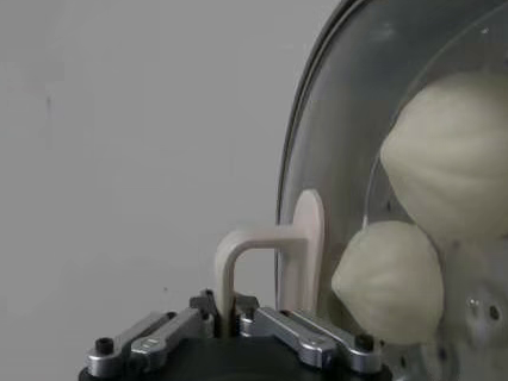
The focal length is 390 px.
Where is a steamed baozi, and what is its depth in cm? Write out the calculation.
Pixel: (386, 276)
Opposite edges: (387, 222), (387, 341)
Size in the image = 341 - 222 = 119 px
Real size ≈ 7.5 cm
Depth = focal length · real size / size in the image = 390 · 7.5 / 119 = 24.6 cm
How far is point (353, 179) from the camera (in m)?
0.281
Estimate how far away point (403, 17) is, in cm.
20.1
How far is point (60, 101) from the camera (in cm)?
46.8
